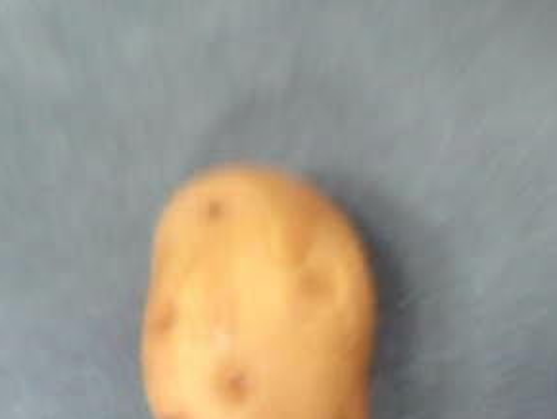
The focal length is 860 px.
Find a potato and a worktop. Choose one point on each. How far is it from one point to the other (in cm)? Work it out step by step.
Potato: at (258, 333), depth ~ 21.1 cm
Worktop: at (463, 8), depth ~ 28.8 cm
Difference in the image plane ~ 11.5 cm
Depth difference = 28.8 - 21.1 = 7.7 cm
Distance = sqrt(difference in the image plane**2 + depth difference**2) = sqrt(11.5**2 + 7.7**2) = 13.8 cm
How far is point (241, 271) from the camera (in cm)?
21.7
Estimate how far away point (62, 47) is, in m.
0.297
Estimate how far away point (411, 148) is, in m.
0.276
